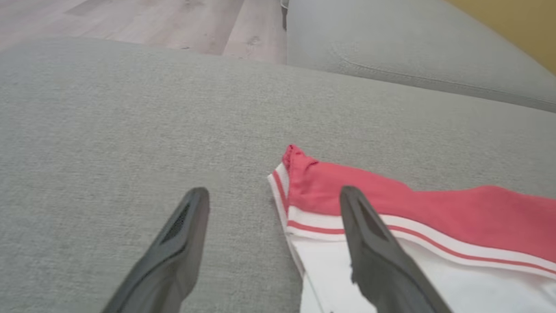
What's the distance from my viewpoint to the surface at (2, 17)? 1.319 m.
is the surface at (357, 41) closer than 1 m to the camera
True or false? True.
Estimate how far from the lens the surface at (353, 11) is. 0.787 m.
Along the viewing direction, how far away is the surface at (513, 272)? 0.188 m.
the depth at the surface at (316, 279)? 0.170 m.
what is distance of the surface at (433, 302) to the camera 0.066 m.
